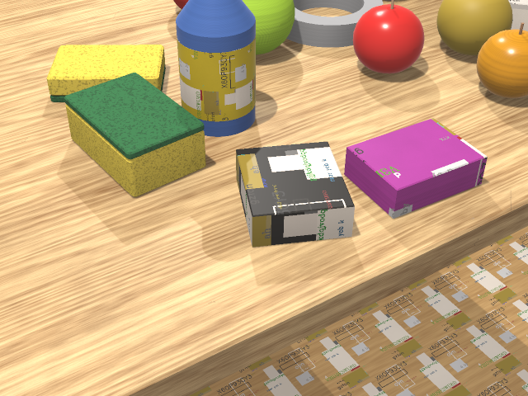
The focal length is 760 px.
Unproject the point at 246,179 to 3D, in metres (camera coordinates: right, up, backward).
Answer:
(-0.013, 0.013, -0.537)

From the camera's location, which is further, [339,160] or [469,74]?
[469,74]

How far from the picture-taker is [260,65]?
72.9 cm

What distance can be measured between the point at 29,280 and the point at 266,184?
17.1 cm

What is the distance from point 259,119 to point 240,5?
106 millimetres

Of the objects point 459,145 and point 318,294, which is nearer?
point 318,294

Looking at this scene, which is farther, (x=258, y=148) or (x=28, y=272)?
(x=258, y=148)

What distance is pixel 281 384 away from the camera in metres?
1.597

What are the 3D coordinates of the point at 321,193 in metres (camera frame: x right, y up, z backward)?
(0.040, 0.003, -0.525)

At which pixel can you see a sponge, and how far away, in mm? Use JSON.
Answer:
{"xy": [136, 133], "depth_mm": 560}

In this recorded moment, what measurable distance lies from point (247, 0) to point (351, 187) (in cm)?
22.0

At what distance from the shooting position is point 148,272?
50.3cm

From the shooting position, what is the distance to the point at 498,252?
75.89 inches

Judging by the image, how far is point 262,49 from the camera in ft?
2.361

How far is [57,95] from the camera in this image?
668 mm

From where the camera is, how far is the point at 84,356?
1.465ft

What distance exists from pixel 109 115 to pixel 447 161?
256 mm

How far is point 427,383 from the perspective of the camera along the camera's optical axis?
63.06 inches
